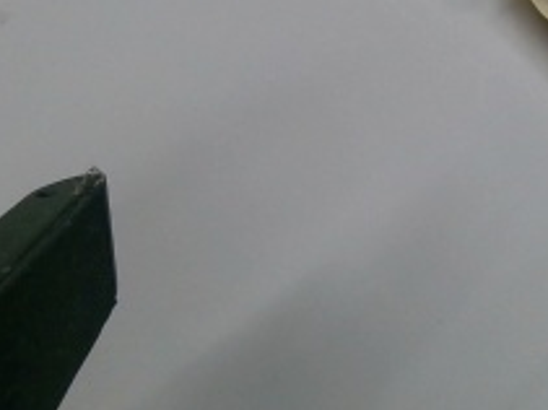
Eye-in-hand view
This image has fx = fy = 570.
> The surface at 159,177 or the surface at 27,258, farther from camera?
Options: the surface at 27,258 | the surface at 159,177
the surface at 159,177
> Report the depth value at the surface at 120,395.
Options: 24.3 cm | 14.0 cm
14.0 cm
> The surface at 120,395 from the surface at 159,406, distance?
1.0 cm
> the depth at the surface at 370,328?
Options: 14.2 cm | 22.0 cm | 52.7 cm | 34.1 cm
14.2 cm
> the depth at the surface at 255,258?
Options: 15.5 cm | 22.6 cm
15.5 cm
> I want to know how far the surface at 58,110 is from the camera.
Options: 66.2 cm | 35.5 cm | 19.1 cm | 10.3 cm
19.1 cm
